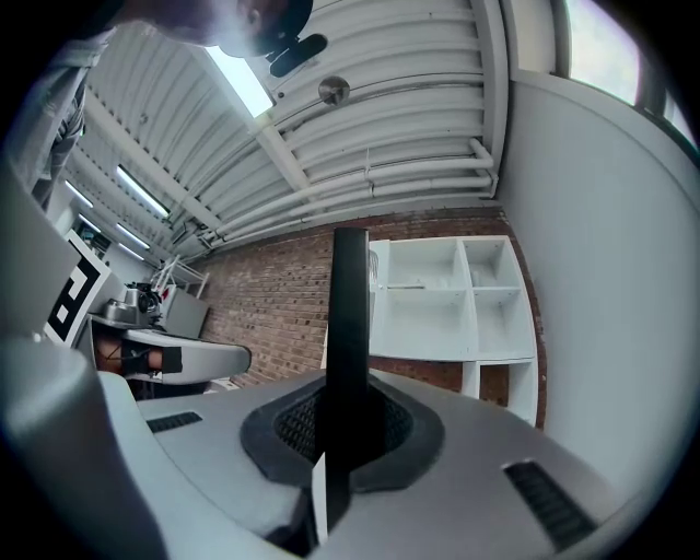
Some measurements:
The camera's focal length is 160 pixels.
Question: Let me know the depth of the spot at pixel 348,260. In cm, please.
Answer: 7.4 cm

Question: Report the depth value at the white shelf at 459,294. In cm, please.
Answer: 74.7 cm

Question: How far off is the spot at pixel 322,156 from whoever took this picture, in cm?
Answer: 140.1 cm

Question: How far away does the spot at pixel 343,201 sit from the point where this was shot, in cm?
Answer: 144.9 cm

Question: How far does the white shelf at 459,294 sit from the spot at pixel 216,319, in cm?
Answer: 251.1 cm

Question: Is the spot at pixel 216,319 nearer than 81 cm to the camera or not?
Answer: No

